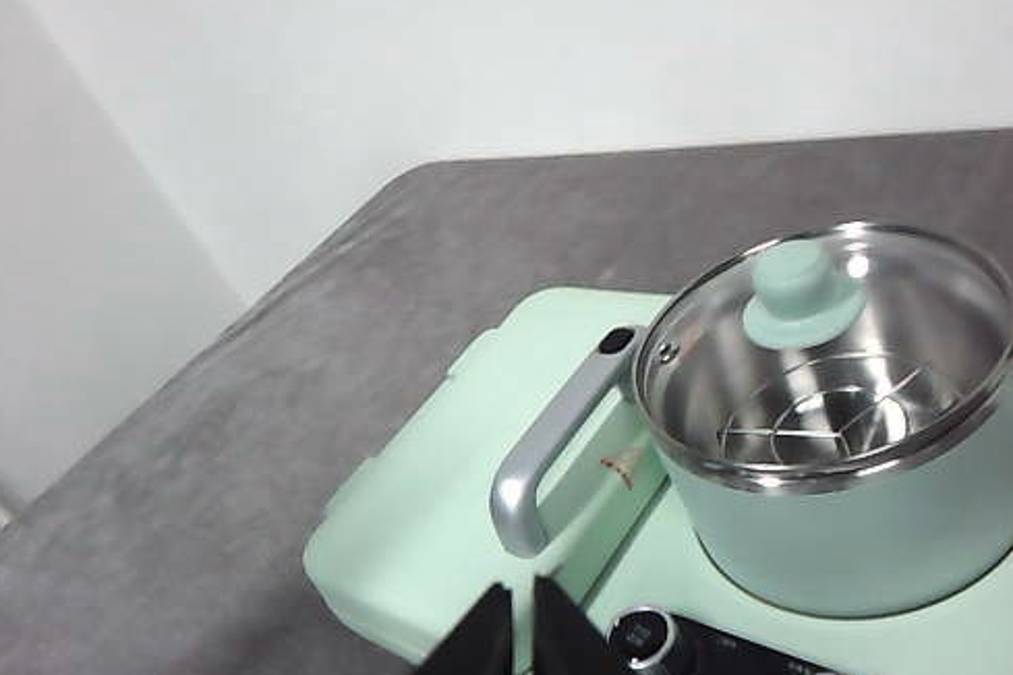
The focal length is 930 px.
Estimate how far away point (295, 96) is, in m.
1.163
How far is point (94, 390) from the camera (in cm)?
143.3
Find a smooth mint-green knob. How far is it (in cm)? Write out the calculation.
Pixel: (802, 303)
Opposite edges: (753, 341), (832, 262)
Apparent span = √((832 - 753)² + (341 - 262)²) = 112 px
True span ≈ 4.4 cm
Depth = focal length · true span / apparent span = 930 · 4.4 / 112 = 36.5 cm
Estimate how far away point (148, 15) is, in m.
1.195
